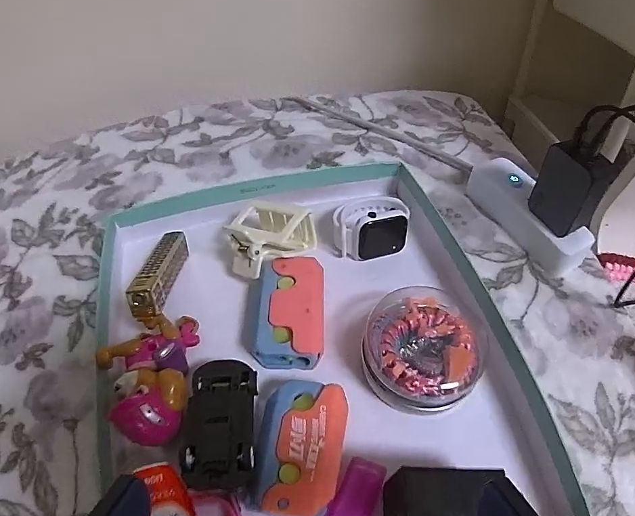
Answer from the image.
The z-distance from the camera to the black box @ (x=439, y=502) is 14cm.
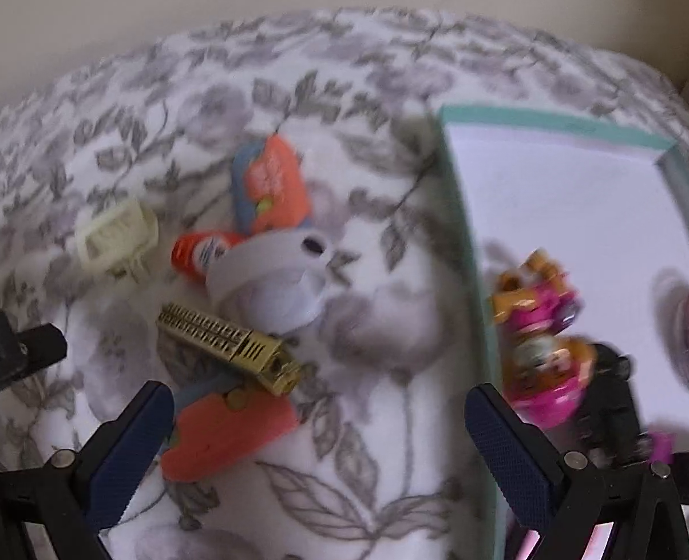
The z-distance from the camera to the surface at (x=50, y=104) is 30cm.
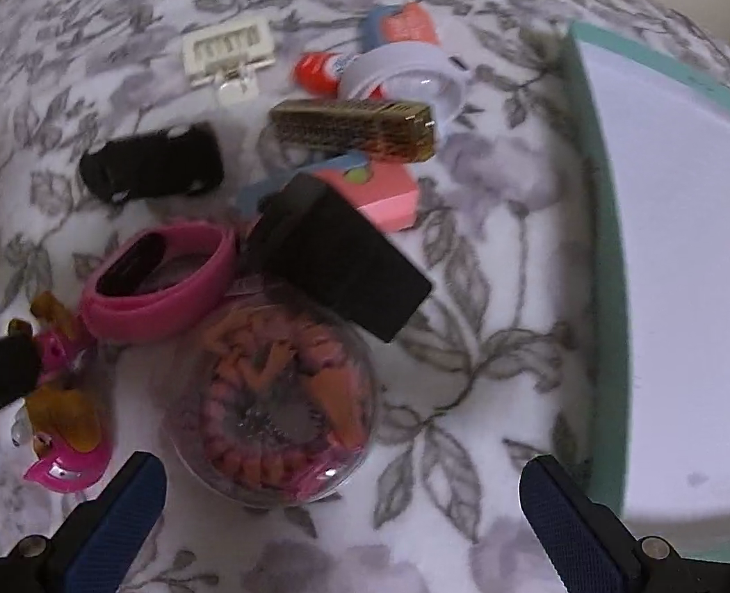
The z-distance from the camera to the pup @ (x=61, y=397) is 12cm.
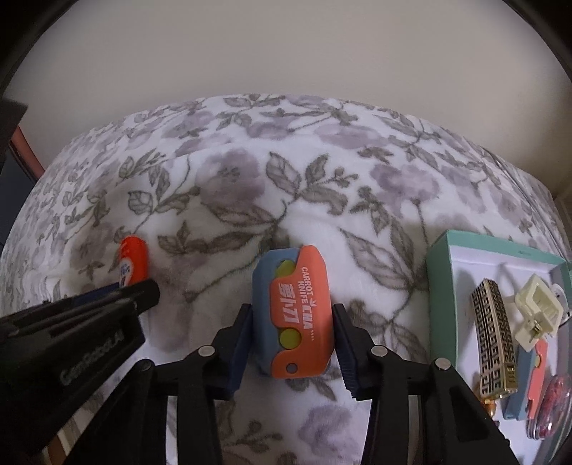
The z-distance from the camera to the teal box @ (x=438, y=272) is 11cm.
